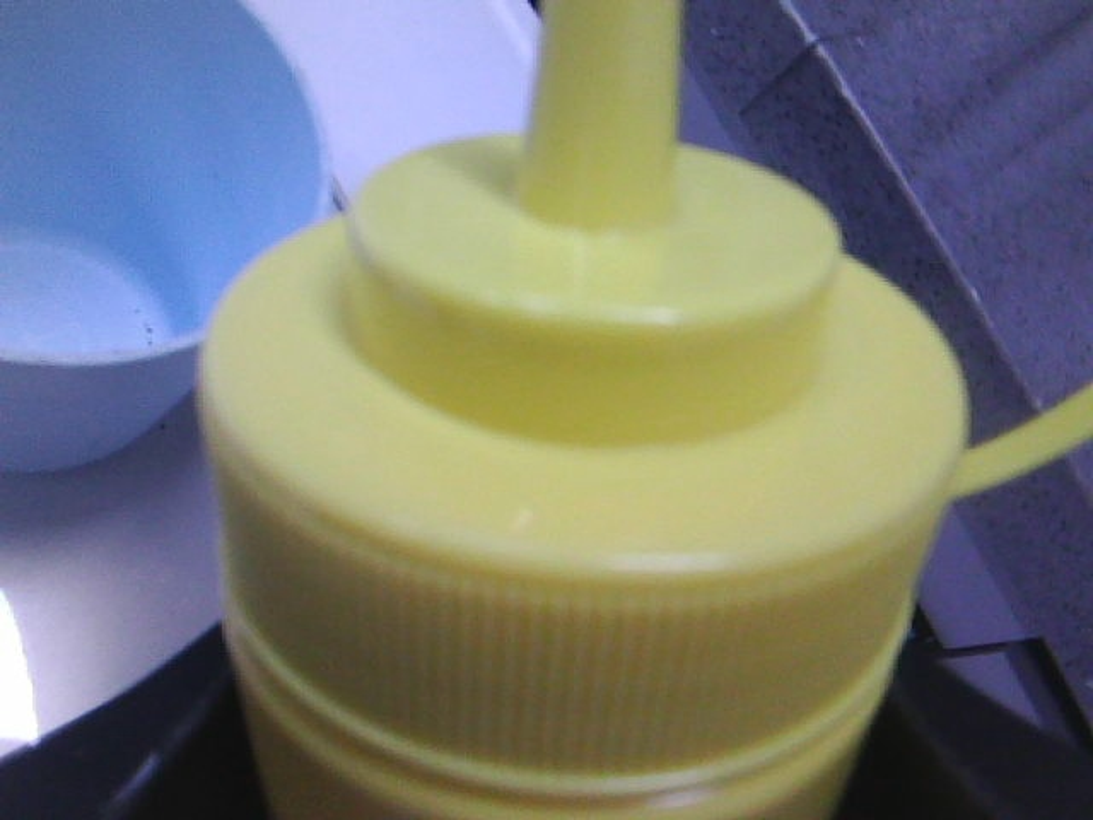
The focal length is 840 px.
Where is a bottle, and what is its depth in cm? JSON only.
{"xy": [590, 460], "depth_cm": 6.0}
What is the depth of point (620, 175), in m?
0.063
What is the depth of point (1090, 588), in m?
0.280
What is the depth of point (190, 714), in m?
0.072
